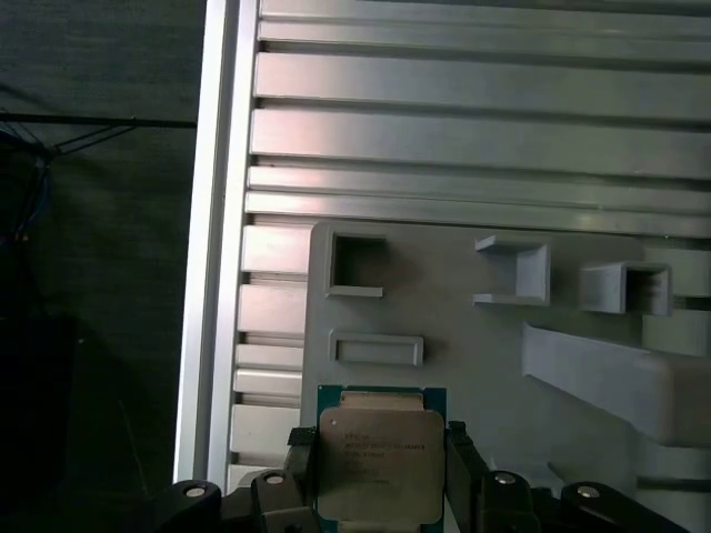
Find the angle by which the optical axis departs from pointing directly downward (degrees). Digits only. 3
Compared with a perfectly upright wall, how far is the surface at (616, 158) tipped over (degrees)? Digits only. 90
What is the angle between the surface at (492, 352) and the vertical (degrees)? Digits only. 89
